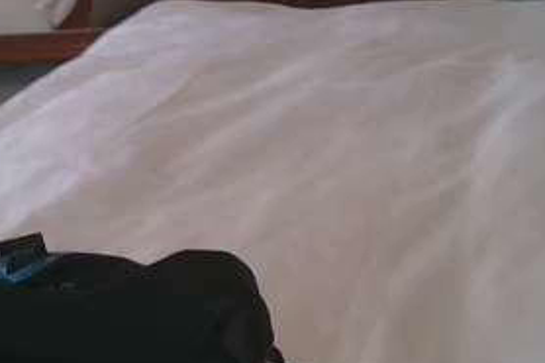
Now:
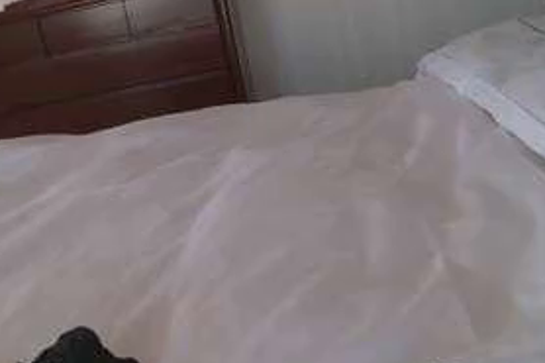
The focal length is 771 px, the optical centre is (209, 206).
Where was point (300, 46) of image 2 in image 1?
out of view
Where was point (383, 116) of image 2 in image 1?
out of view
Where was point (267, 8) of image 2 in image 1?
out of view
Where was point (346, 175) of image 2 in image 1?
out of view
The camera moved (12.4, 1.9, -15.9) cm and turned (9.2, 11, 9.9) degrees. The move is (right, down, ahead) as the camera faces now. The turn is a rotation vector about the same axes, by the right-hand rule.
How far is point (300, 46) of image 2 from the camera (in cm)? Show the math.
In image 1: out of view, so can't triangulate
Estimated depth ≈ 348.4 cm
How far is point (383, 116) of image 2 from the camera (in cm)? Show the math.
In image 1: out of view, so can't triangulate
Estimated depth ≈ 122.5 cm
